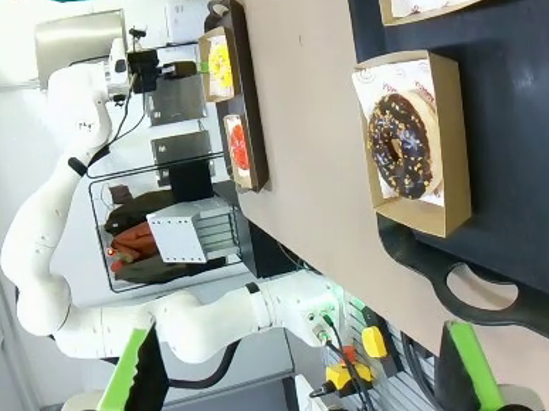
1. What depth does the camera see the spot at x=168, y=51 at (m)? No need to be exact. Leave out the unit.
4.11
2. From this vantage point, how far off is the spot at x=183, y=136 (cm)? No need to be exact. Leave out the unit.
434
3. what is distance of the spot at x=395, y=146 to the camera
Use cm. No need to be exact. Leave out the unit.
43
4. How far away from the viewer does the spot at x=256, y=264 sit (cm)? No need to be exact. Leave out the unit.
193
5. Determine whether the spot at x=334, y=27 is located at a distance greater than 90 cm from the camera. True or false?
False
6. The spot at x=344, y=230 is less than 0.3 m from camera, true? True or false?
False
